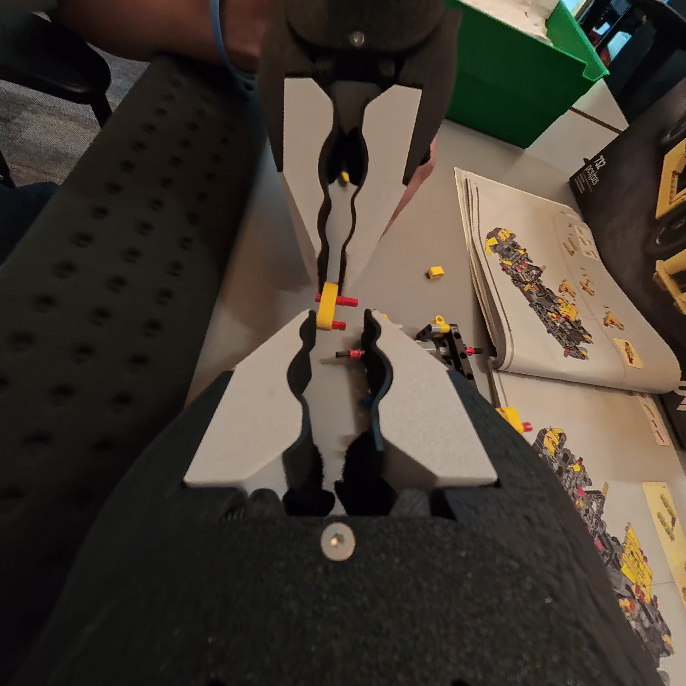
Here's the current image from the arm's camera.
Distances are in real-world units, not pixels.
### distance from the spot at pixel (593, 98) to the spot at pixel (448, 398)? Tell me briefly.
Around 35.1 in, point to point.

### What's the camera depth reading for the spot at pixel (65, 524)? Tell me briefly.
Approximately 4.8 in.

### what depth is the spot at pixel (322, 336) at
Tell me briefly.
8.5 in or so.

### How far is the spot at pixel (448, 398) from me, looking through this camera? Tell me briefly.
The camera is 3.3 in from the spot at pixel (448, 398).

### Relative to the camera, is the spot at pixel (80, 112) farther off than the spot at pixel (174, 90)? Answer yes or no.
yes

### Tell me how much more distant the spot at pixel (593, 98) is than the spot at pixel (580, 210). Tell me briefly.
Estimated 7.9 in.

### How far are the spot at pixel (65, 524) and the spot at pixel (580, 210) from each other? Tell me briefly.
Close to 23.3 in.

